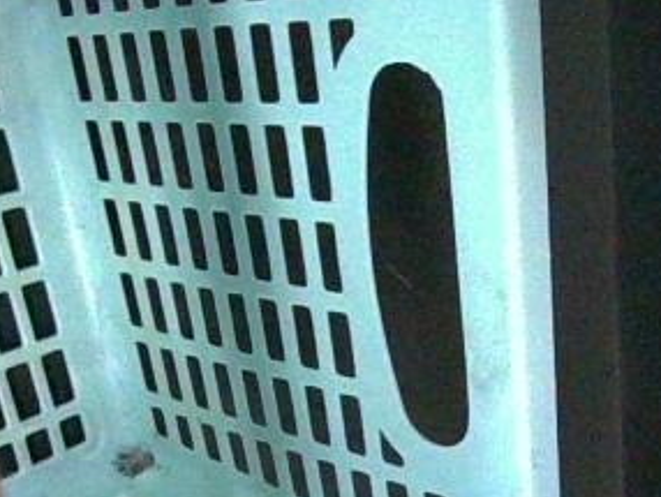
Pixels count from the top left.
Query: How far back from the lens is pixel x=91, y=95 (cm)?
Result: About 34.1cm.
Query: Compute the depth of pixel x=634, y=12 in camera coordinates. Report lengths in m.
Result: About 0.567m.
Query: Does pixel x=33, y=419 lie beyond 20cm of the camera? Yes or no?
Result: Yes.
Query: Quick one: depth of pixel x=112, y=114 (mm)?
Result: About 338mm.
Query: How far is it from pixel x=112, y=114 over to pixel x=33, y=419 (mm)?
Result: About 119mm.
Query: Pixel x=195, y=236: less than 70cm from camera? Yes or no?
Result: Yes.
